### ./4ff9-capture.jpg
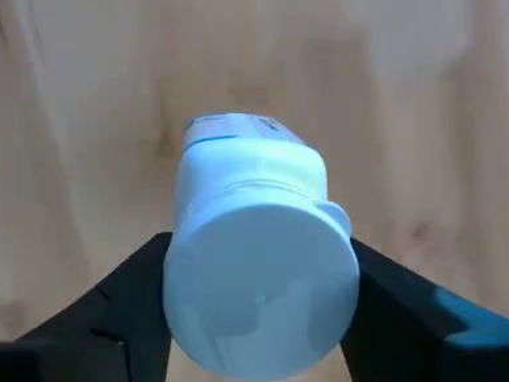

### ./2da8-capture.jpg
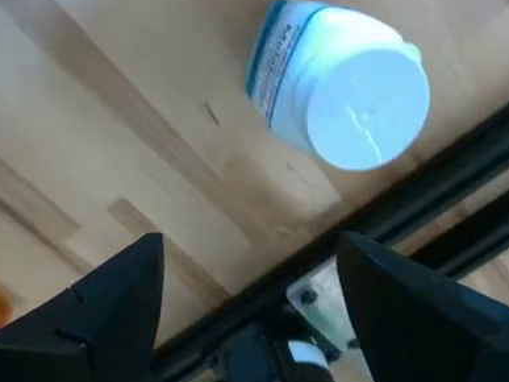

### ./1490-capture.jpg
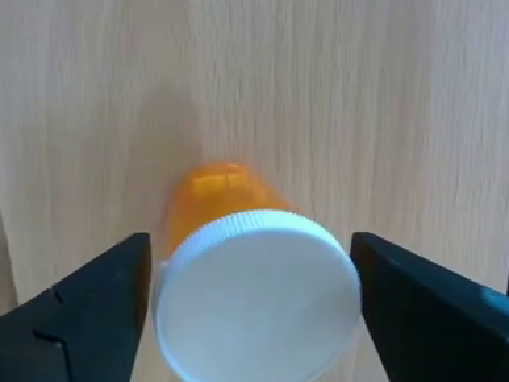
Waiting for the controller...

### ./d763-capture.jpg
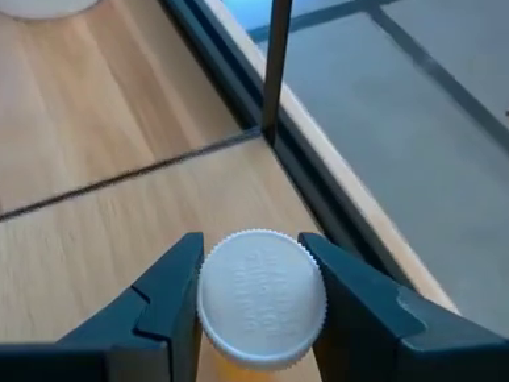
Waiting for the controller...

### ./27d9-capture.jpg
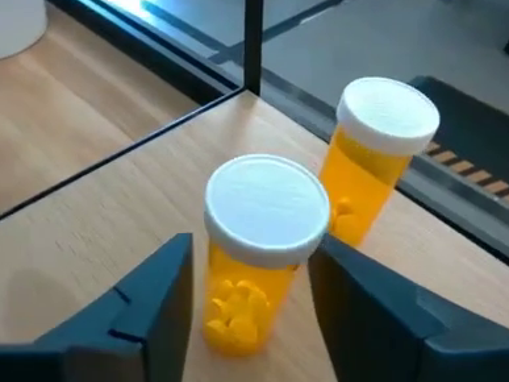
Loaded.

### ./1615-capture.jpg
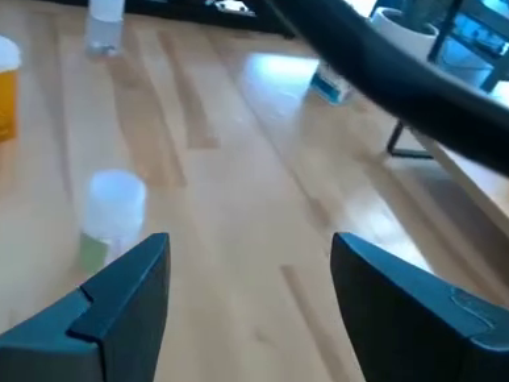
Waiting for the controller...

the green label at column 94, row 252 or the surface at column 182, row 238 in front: The green label at column 94, row 252
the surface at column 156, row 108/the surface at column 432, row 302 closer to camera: The surface at column 432, row 302
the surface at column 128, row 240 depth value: 238 mm
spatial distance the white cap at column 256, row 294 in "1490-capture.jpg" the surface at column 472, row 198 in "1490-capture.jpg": 130 mm
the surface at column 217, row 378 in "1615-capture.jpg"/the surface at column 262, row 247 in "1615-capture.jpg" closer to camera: The surface at column 217, row 378 in "1615-capture.jpg"
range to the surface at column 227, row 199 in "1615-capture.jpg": 343 mm
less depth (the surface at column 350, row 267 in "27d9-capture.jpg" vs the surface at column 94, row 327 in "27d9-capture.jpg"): The surface at column 94, row 327 in "27d9-capture.jpg"
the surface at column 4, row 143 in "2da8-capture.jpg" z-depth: 210 mm
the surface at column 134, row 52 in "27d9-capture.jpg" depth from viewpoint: 299 mm
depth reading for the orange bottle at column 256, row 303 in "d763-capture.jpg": 84 mm
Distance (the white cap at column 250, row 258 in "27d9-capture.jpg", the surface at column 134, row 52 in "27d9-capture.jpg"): 257 mm
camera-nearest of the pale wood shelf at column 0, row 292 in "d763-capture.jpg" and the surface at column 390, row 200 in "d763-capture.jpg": The pale wood shelf at column 0, row 292 in "d763-capture.jpg"
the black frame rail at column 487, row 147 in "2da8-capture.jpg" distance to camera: 252 mm
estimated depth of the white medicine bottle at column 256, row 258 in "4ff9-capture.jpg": 78 mm
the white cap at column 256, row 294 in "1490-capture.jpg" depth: 86 mm
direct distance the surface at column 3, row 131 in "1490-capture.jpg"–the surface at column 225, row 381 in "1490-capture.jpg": 107 mm
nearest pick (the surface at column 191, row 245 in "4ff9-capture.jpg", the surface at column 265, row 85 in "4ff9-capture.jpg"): The surface at column 191, row 245 in "4ff9-capture.jpg"
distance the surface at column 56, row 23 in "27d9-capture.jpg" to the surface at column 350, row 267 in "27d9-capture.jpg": 324 mm
